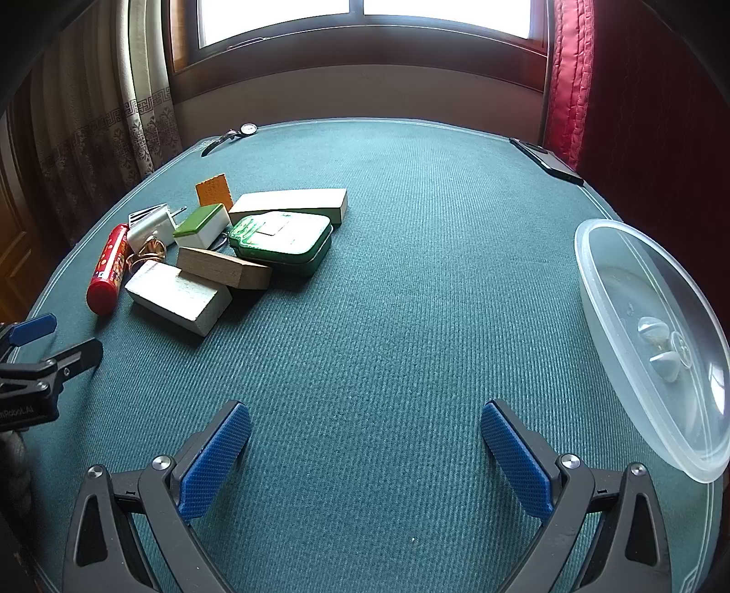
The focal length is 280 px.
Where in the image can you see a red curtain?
(568, 77)

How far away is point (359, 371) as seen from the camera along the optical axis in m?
0.126

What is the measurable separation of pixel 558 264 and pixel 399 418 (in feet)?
0.547

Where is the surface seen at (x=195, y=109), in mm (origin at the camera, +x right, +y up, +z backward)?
(-510, 629, -537)

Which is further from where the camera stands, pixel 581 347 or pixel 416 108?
pixel 416 108

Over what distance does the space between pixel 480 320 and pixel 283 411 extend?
0.356 ft

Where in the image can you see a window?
(361,18)

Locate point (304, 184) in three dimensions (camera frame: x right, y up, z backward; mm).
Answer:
(-59, 129, -238)

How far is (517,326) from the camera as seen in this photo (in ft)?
0.461

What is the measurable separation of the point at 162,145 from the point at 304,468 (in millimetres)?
966

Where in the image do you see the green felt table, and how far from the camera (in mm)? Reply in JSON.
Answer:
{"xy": [410, 273], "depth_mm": 163}

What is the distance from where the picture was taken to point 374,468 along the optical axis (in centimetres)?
10.1

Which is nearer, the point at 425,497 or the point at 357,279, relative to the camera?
the point at 425,497

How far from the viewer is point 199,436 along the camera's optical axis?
78 mm

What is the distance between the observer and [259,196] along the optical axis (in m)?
0.197

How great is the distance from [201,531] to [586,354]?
217mm

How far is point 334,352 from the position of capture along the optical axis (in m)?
0.132

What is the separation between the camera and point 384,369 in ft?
0.415

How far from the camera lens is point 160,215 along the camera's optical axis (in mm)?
169

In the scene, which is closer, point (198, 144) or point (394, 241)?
point (394, 241)
